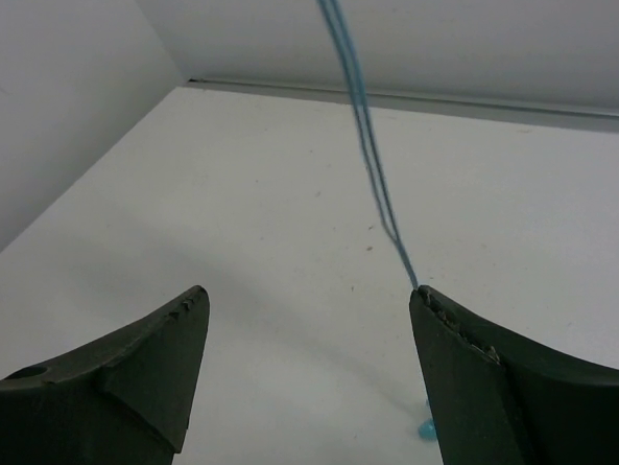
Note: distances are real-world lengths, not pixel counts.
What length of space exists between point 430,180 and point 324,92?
281 mm

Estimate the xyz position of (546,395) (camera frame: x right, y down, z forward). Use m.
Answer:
(0.037, 0.026, 0.064)

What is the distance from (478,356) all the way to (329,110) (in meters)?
0.531

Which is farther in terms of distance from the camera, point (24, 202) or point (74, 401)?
point (24, 202)

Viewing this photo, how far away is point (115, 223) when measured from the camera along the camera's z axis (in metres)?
0.588

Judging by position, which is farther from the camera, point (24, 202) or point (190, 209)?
point (24, 202)

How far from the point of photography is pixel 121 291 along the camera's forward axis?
49.6cm

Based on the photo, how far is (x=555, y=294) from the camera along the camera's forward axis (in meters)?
0.319

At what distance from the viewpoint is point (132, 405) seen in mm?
86

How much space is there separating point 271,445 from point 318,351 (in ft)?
0.272

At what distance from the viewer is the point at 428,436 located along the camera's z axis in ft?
0.953

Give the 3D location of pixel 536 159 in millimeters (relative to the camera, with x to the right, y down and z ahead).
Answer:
(225, -73, 404)

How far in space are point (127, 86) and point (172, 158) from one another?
0.299 meters

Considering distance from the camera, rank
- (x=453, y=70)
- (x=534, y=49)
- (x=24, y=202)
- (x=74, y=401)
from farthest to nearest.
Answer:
(x=24, y=202), (x=453, y=70), (x=534, y=49), (x=74, y=401)

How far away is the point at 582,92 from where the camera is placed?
0.450 metres

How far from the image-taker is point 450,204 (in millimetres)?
407

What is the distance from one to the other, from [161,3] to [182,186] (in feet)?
1.336

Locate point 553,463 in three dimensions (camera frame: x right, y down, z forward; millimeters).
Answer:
(39, 36, 64)

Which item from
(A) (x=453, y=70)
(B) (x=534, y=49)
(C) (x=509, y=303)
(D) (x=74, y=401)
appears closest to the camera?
(D) (x=74, y=401)

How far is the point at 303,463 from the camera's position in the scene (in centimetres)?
30.9

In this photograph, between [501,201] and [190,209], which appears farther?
[190,209]

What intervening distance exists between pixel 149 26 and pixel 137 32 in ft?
0.102

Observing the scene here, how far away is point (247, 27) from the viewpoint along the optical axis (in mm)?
672
